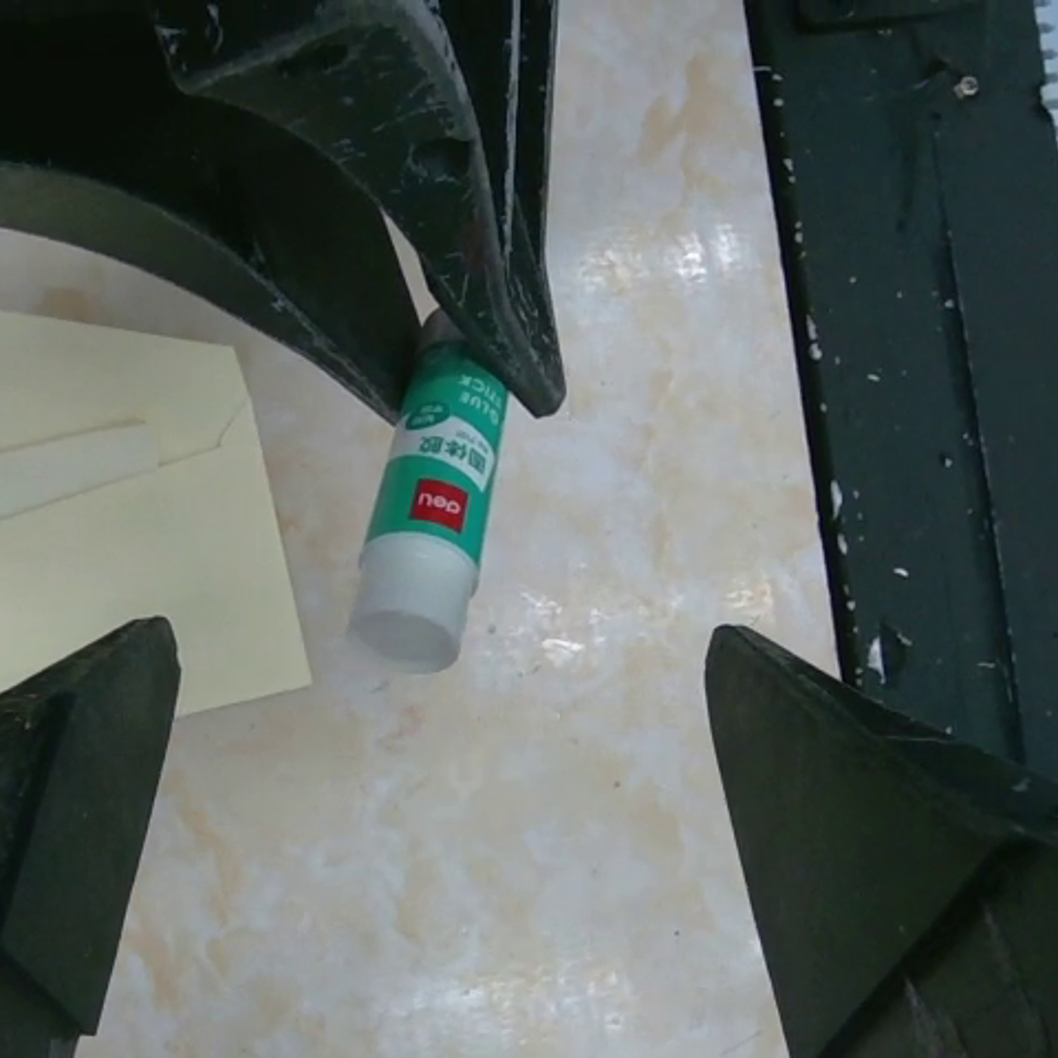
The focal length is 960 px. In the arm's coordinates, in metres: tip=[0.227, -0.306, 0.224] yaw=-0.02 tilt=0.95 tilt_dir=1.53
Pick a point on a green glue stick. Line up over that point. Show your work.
Green glue stick: at (422, 556)
Spot straight below the gripper: (434, 652)
Offset right in the picture ≈ -0.002 m
Offset up in the picture ≈ 0.015 m
Picture right, in the arm's axes = (cos(yaw), sin(yaw)) = (cos(-0.02), sin(-0.02)) = (1.000, -0.020)
Picture up, in the arm's axes = (-sin(yaw), cos(yaw)) = (0.020, 1.000)
Move = offset right * picture right + offset up * picture up = -0.002 * (1.000, -0.020) + 0.015 * (0.020, 1.000) = (-0.002, 0.015) m
Target = tip + move = (0.227, -0.306) + (-0.002, 0.015) = (0.225, -0.291) m
Length of the move = sqrt((-0.002)^2 + 0.015^2) = 0.015 m
Lined up before the move (within 0.02 m)? 0.015 < 0.02, so yes
